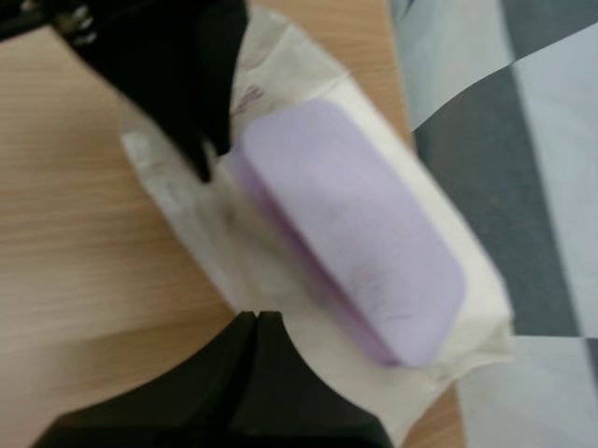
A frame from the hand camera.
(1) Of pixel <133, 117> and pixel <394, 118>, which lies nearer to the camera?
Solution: Pixel <133, 117>.
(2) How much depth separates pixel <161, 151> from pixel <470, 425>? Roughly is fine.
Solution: 5 centimeters.
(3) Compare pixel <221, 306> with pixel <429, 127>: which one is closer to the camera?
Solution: Pixel <221, 306>.
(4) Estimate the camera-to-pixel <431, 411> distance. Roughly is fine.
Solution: 24 centimeters.
